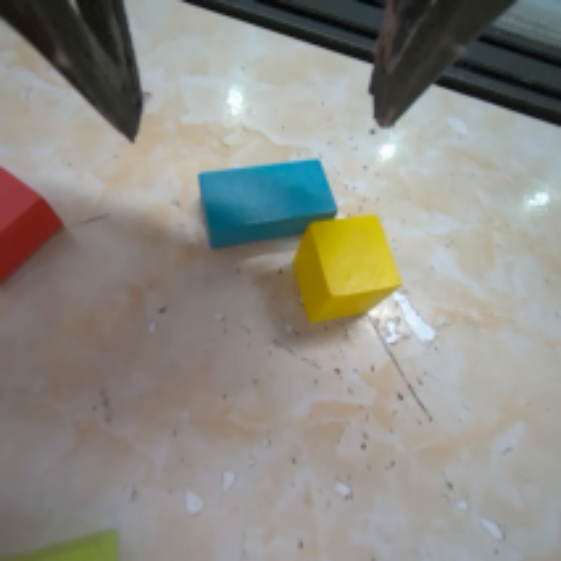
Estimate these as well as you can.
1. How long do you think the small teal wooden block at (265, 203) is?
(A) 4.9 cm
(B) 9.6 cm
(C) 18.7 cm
(A) 4.9 cm
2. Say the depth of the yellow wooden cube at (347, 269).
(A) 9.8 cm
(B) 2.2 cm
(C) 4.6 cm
(A) 9.8 cm
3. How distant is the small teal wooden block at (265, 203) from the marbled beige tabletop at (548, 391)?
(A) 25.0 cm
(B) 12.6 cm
(B) 12.6 cm
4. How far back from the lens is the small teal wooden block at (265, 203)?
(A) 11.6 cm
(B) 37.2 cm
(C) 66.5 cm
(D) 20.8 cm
(A) 11.6 cm
